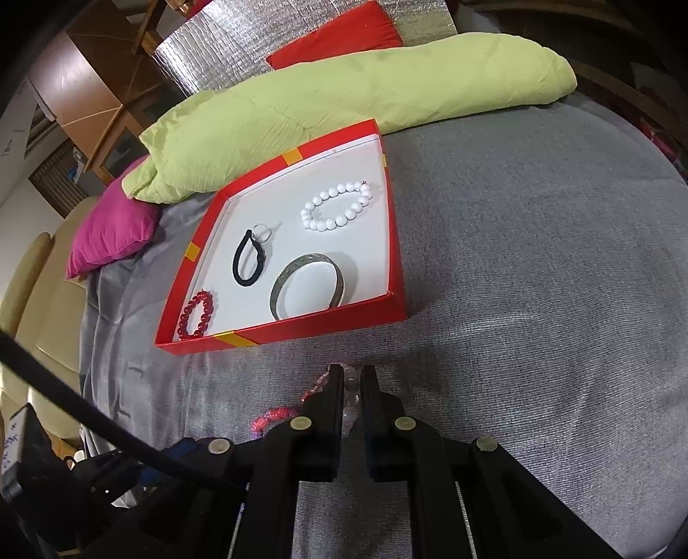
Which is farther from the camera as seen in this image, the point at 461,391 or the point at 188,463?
the point at 461,391

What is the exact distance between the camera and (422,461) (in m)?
0.061

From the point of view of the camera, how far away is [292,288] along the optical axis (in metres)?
0.208

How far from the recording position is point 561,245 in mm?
136

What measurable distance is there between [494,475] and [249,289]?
235mm

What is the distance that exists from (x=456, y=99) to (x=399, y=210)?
7.78 inches

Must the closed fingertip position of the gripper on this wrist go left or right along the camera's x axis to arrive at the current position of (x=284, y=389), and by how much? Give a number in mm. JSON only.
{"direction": "left", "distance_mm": 45}

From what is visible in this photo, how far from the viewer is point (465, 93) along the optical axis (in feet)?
0.734

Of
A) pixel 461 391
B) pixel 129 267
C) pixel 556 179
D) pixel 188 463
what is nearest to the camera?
pixel 188 463

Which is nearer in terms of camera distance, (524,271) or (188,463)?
(188,463)

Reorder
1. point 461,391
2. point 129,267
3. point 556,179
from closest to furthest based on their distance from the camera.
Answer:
point 461,391
point 556,179
point 129,267

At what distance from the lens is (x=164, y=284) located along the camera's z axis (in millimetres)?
370

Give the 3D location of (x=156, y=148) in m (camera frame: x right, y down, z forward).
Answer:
(-0.384, -0.310, 0.354)

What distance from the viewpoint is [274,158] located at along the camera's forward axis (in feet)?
1.059

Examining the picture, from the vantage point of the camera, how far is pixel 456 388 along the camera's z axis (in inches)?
4.98

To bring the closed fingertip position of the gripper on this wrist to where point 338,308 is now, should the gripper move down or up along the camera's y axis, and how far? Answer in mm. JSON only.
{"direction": "up", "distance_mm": 34}

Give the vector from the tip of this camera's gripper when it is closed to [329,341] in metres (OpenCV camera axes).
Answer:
(-0.014, -0.011, 0.044)

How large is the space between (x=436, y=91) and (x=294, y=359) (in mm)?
335

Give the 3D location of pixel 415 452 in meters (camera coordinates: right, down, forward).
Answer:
(0.019, 0.043, 0.066)

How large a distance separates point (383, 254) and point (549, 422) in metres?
0.153

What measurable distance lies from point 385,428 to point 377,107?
0.347m

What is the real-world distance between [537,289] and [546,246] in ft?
0.126

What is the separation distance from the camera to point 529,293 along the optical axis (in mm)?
133

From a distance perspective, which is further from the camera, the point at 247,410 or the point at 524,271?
the point at 247,410

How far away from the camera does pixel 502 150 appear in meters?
0.204

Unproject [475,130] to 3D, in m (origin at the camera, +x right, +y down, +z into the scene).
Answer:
(0.149, -0.203, 0.236)

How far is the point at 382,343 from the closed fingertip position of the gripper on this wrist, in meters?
0.036
